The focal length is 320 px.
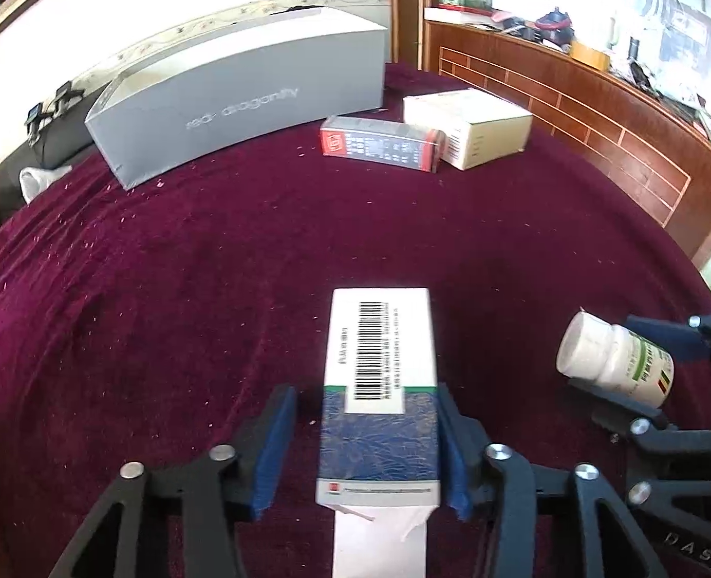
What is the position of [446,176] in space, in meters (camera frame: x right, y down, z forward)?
(0.069, -0.086, 0.223)

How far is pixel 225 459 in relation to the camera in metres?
0.068

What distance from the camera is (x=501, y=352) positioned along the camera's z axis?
0.133 metres

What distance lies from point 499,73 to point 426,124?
2.708 ft

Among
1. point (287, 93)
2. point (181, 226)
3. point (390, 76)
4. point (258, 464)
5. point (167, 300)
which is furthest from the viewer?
point (390, 76)

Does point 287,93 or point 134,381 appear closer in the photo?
point 134,381

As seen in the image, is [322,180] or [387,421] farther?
[322,180]

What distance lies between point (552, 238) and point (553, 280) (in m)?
0.040

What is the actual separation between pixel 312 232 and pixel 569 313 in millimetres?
157

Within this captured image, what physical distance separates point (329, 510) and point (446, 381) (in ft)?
0.236

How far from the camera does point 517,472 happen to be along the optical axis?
6.2 cm

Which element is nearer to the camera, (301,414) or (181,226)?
(301,414)

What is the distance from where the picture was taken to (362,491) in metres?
0.074

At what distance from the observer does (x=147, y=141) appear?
0.727 ft

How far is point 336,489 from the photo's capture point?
0.075 m

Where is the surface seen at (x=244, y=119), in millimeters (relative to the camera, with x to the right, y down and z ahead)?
(-104, -163, 256)

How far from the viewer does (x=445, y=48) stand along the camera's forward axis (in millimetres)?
896

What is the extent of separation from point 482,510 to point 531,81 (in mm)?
982

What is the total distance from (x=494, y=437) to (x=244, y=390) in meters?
0.109

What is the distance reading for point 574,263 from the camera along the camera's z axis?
16.6 centimetres

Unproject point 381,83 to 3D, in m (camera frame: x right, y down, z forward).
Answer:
(0.027, -0.216, 0.279)

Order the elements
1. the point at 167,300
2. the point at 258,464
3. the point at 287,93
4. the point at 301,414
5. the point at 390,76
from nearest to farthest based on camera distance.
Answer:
1. the point at 258,464
2. the point at 301,414
3. the point at 167,300
4. the point at 287,93
5. the point at 390,76

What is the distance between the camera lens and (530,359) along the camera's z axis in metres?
0.130
